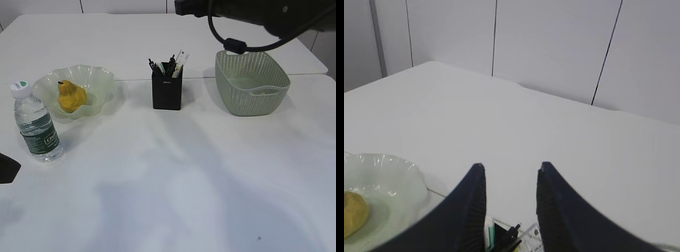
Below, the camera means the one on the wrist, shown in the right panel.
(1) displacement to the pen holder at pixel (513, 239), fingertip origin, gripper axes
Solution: 0.005 meters right; 0.194 meters down; 0.126 meters forward
